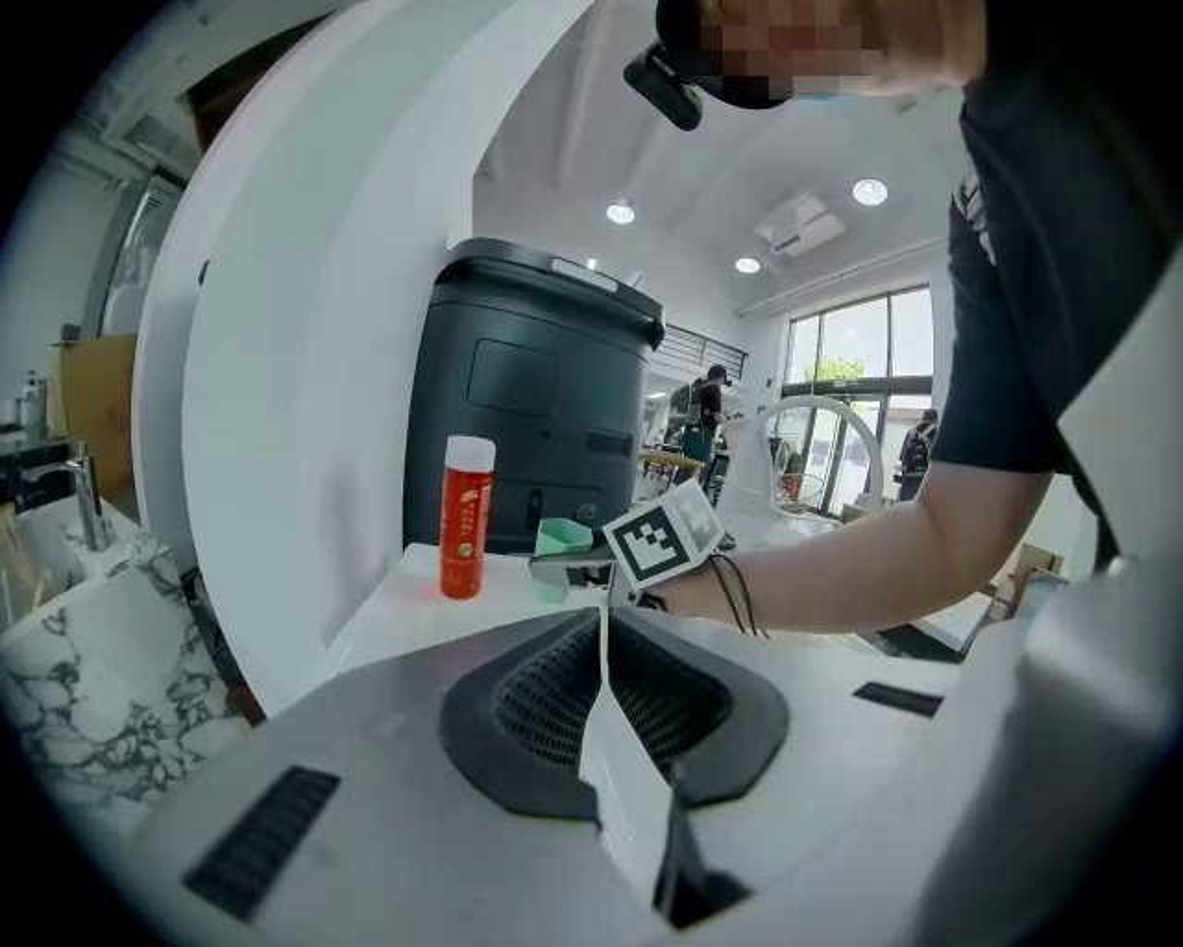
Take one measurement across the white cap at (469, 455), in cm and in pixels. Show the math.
Actual size: about 5.6 cm
Edges: (446, 455), (494, 455)
Apparent size = 494 - 446 = 48 px
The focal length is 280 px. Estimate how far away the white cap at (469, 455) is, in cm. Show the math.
Depth = focal length * actual size / apparent size = 280 * 5.6 / 48 = 32.7 cm
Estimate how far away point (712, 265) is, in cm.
524.3
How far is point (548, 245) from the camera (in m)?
4.68
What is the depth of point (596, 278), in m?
0.45
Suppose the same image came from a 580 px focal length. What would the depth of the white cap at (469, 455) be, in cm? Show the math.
Depth = focal length * actual size / apparent size = 580 * 5.6 / 48 = 67.7 cm
